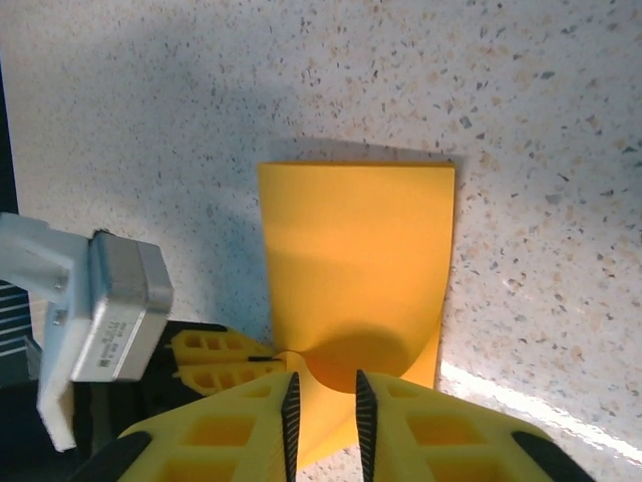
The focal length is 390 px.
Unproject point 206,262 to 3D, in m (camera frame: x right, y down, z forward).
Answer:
(-0.078, 0.012, 0.263)

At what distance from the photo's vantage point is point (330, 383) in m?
0.188

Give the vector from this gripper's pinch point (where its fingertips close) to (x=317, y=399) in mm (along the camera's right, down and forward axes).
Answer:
(-4, 40, 96)

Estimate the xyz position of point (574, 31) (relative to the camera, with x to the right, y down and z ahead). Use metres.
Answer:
(0.076, -0.065, 0.118)

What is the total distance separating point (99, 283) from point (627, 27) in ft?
0.572

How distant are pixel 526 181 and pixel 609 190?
24 millimetres

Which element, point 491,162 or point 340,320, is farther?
point 340,320

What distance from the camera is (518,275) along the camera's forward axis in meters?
0.138

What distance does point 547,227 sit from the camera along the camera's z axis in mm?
130

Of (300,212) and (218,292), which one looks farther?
(218,292)

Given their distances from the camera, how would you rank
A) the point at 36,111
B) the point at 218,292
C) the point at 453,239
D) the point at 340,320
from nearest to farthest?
the point at 453,239, the point at 340,320, the point at 218,292, the point at 36,111

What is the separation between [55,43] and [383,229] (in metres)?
0.398

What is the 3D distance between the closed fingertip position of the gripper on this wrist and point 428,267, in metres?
0.081

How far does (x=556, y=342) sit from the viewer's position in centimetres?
13.3

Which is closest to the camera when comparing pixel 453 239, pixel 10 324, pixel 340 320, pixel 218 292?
pixel 453 239

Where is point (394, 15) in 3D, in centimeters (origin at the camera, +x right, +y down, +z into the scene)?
(2.8, -9.0, 15.3)

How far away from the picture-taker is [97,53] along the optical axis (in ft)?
1.055

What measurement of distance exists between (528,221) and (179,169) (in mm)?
219

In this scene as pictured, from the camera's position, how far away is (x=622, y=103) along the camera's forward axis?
113 millimetres

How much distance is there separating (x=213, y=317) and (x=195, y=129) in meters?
0.125

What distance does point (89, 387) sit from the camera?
0.523 ft

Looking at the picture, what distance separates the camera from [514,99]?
13.1 centimetres

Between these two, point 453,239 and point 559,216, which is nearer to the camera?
point 559,216

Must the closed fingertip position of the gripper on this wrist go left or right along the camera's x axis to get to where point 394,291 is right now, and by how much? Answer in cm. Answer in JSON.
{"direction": "right", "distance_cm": 3.0}

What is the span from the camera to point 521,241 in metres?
0.136

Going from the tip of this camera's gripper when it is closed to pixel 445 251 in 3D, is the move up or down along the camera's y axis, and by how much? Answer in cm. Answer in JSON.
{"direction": "up", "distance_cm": 3.2}
